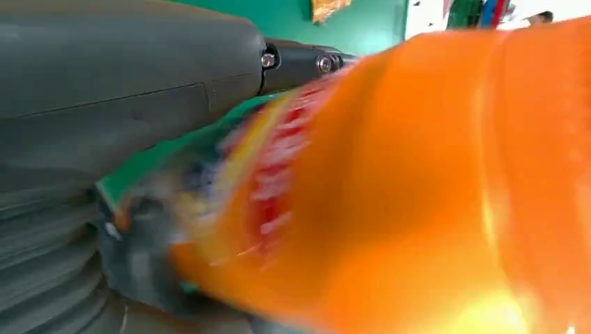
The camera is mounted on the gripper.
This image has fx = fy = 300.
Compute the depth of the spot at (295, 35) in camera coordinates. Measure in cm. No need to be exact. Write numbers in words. Forty-one centimetres
